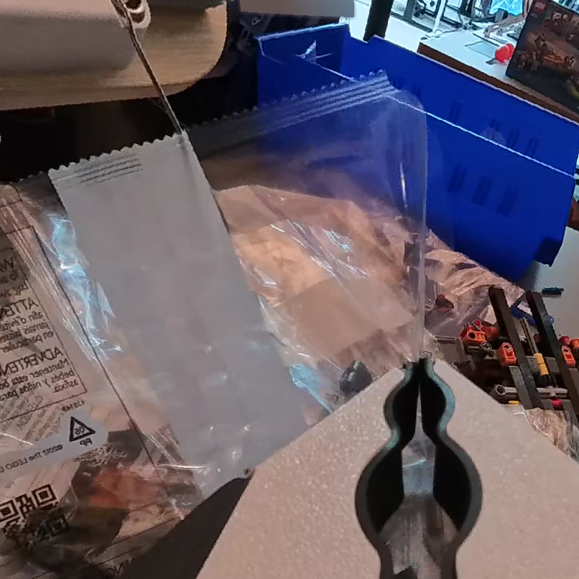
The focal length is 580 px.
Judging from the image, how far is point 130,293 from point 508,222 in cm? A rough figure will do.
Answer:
41 cm
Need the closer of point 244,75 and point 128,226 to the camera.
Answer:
Point 128,226
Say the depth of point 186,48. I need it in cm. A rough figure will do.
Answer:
23 cm
